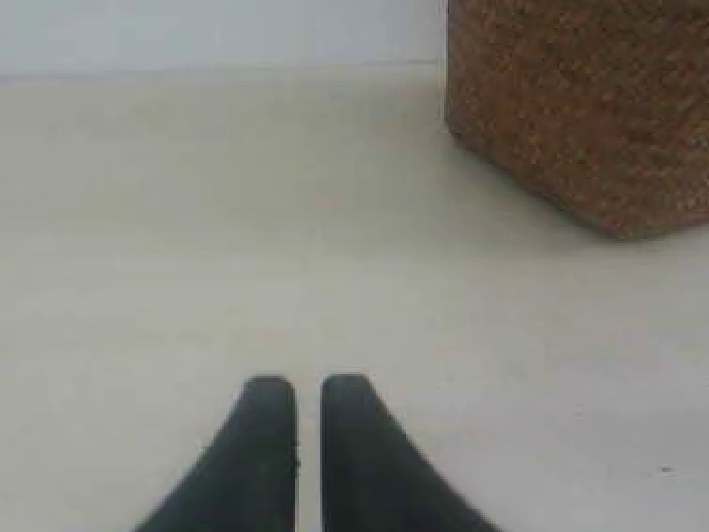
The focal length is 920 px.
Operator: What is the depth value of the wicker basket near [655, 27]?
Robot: Estimated at 43.3 cm.
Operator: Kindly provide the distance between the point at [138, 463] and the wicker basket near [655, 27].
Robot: I'd say 30.0 cm.
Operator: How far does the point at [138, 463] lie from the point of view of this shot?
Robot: Roughly 36.1 cm.
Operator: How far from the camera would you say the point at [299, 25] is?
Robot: Around 66.7 cm.
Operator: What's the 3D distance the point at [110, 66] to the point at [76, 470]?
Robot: 39.6 cm or so.
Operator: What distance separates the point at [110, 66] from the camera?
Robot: Around 67.4 cm.
